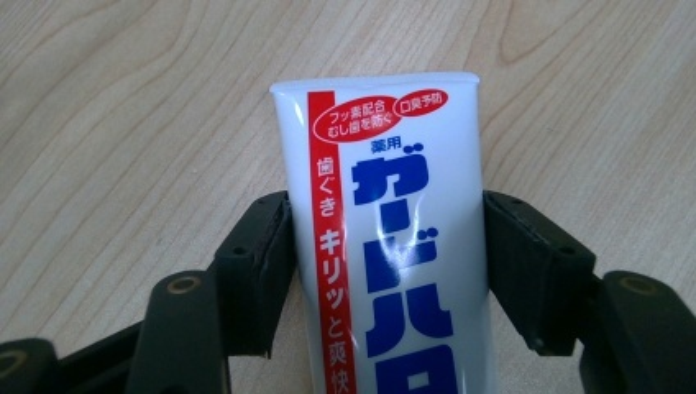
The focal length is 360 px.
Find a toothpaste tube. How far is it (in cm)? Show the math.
Pixel: (394, 238)
Edges: (298, 242), (483, 231)
Size in the image = √((483 - 298)² + (242 - 231)²) = 185 px
True size ≈ 4.2 cm
Depth = focal length · true size / size in the image = 360 · 4.2 / 185 = 8.2 cm
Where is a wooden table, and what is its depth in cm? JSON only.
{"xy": [123, 123], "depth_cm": 11.3}
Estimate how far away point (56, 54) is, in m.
0.115
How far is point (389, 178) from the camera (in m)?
0.092
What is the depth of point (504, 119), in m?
0.111
